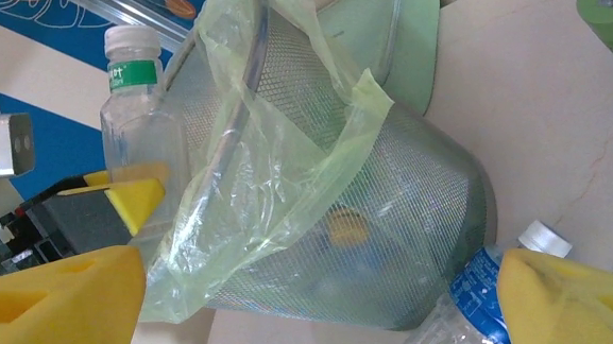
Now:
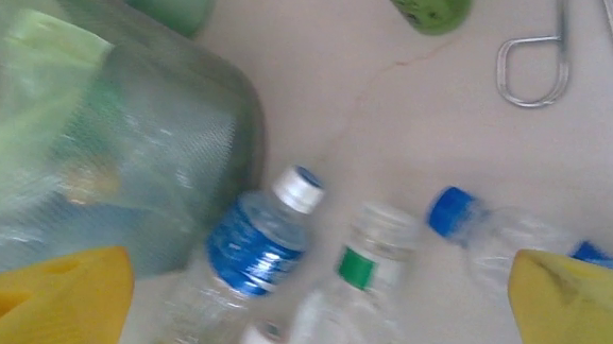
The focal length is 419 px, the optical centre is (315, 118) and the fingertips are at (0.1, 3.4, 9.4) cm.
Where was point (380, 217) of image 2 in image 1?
out of view
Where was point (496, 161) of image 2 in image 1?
out of view
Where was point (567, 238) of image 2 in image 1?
out of view
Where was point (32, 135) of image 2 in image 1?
[353, 155]
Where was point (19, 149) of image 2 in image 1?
[343, 166]
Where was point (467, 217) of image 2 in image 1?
out of view
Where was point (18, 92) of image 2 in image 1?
[352, 123]
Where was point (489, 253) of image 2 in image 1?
out of view
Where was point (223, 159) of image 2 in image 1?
[461, 215]
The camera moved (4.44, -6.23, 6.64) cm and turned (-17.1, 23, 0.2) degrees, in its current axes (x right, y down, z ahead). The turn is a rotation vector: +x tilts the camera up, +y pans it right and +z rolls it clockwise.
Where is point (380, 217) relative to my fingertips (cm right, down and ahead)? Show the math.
Same point in image 1: out of view, so can't triangulate
Estimated depth ≈ 25.2 cm
Right of the camera = (x - centre x) · depth / focal length = (380 - 315) · 25.2 / 419 = 3.9 cm
Down from the camera = (y - centre y) · depth / focal length = (217 - 118) · 25.2 / 419 = 6.0 cm
From the fingertips = (right, down, depth) - fingertips = (3.9, 6.0, 25.2) - (0.1, 3.4, 9.4) = (3.8, 2.6, 15.8) cm
Would the fingertips close on that exact spot? no
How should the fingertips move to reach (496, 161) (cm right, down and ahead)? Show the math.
Same point in image 1: out of view, so can't triangulate
Estimated depth ≈ 26.7 cm
Right of the camera = (x - centre x) · depth / focal length = (496 - 315) · 26.7 / 419 = 11.5 cm
Down from the camera = (y - centre y) · depth / focal length = (161 - 118) · 26.7 / 419 = 2.7 cm
From the fingertips = (right, down, depth) - fingertips = (11.5, 2.7, 26.7) - (0.1, 3.4, 9.4) = (11.4, -0.7, 17.3) cm
Would the fingertips close on that exact spot? no
